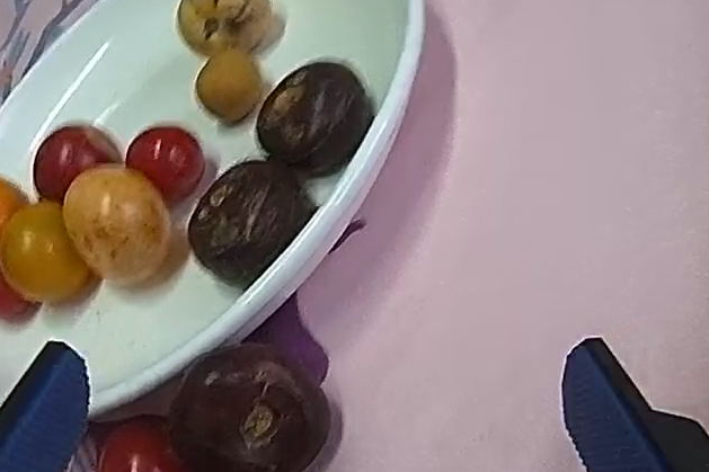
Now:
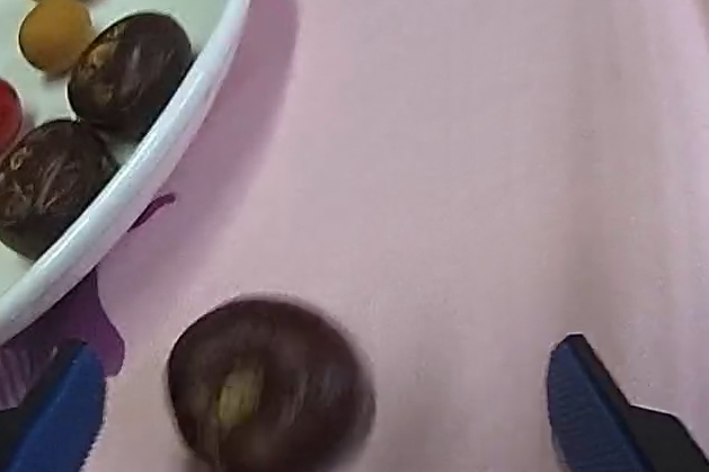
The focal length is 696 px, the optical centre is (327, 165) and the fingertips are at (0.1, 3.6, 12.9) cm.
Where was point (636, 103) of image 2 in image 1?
out of view
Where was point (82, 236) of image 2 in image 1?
[293, 261]
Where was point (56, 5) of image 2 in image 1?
[229, 59]
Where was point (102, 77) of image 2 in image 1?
[290, 120]
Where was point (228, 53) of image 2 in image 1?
[406, 92]
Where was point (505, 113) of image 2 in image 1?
[650, 129]
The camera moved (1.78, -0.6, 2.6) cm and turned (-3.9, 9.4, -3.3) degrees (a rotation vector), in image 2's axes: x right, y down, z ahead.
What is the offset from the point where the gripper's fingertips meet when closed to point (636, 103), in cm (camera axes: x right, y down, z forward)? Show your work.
Match in image 1: out of view, so can't triangulate
Estimated depth ≈ 15.9 cm
Right of the camera ≈ 7.6 cm
Down from the camera ≈ -1.5 cm
From the fingertips = (right, down, depth) − fingertips = (7.6, -1.5, 15.9) − (0.1, 3.6, 12.9) = (7.5, -5.1, 3.0) cm
Between the fingers? no
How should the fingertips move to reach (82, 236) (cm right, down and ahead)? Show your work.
Match in image 1: (293, 261)
Lens distortion: too large to triangulate
Estimated depth ≈ 15.2 cm
Right of the camera ≈ -5.6 cm
Down from the camera ≈ 1.6 cm
From the fingertips = (right, down, depth) − fingertips = (-5.6, 1.6, 15.2) − (0.1, 3.6, 12.9) = (-5.7, -2.0, 2.3) cm
Between the fingers? no
